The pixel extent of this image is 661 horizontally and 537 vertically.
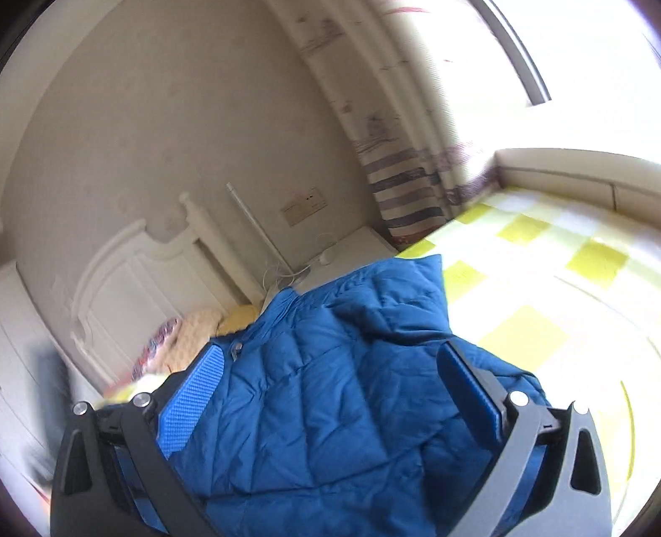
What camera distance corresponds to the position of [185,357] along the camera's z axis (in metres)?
0.821

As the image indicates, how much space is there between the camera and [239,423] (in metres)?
0.207

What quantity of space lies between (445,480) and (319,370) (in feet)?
0.489

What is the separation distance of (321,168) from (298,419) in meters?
0.954

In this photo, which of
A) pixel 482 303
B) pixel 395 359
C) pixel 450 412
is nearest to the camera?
pixel 450 412

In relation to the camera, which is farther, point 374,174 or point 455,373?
point 374,174

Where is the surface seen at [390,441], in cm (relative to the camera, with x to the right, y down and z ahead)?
(3.4, 9.6, 11.9)

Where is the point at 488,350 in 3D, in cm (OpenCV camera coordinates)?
(11.5, 5.9, 15.7)

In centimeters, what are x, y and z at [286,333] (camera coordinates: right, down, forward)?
(-5.3, 7.7, 30.1)

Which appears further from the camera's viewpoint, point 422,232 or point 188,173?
point 188,173

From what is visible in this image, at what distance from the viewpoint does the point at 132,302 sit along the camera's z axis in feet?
3.557

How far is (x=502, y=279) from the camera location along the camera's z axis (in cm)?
20.4

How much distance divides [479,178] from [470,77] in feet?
0.513

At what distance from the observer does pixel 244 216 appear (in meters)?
1.024

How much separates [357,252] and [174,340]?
838mm

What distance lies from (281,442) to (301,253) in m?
0.952

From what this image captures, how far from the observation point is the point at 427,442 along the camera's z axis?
4.20 inches

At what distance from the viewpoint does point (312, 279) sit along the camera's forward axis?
0.909 metres

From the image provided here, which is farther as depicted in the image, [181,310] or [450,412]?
[181,310]

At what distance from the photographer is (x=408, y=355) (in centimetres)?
15.8

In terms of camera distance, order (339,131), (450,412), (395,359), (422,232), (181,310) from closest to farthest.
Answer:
(450,412) < (395,359) < (422,232) < (339,131) < (181,310)

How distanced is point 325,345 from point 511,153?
0.366m

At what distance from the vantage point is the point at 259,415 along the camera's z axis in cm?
20.4
